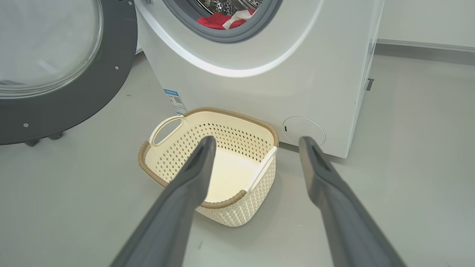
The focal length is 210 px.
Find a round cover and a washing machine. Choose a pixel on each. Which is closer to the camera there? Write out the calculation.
Round cover: pixel (303, 129), depth ≈ 52.3 cm
Washing machine: pixel (275, 76), depth ≈ 45.4 cm
Depths: 45.4 < 52.3
Closer to the camera: washing machine
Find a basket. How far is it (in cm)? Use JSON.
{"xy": [230, 116], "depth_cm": 54.7}
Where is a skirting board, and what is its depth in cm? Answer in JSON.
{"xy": [449, 47], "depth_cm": 74.3}
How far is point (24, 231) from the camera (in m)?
0.544
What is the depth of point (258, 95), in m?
0.511
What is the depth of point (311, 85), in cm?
42.9
